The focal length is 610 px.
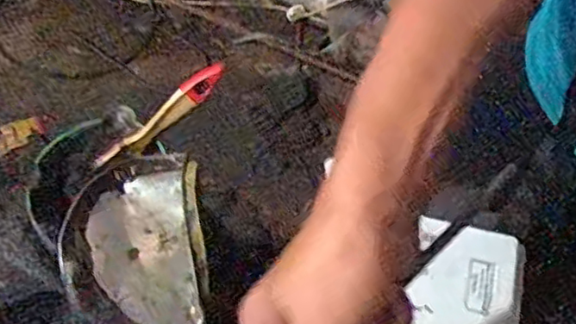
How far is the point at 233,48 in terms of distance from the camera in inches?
59.65

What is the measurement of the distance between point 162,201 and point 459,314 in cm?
24.5

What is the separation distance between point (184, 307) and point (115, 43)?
1136 mm

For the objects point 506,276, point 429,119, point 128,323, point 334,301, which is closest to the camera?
point 334,301

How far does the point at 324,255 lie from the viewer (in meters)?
0.286

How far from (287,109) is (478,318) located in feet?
3.175

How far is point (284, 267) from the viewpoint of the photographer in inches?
11.88

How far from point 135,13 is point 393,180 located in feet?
4.367

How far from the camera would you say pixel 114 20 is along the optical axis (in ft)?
4.811

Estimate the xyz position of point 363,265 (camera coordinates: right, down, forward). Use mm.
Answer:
(34, 47, 277)

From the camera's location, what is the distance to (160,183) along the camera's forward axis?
48.2cm

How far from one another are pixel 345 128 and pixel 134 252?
222 mm

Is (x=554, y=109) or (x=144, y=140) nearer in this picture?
(x=554, y=109)

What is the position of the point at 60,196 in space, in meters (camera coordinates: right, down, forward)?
(-0.189, 0.028, 0.510)

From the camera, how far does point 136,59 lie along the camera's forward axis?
149.1 centimetres

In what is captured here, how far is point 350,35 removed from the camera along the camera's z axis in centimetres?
134.0

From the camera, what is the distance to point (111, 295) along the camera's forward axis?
1.418ft

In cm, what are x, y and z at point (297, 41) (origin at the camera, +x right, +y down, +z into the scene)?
(2.2, -29.1, 148.0)

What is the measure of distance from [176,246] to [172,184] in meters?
0.048

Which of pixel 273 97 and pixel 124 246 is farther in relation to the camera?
pixel 273 97

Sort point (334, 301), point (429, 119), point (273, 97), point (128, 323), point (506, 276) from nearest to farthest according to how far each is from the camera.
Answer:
point (334, 301) < point (429, 119) < point (128, 323) < point (506, 276) < point (273, 97)

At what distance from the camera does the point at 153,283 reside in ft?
1.465

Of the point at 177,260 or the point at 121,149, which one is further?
the point at 121,149
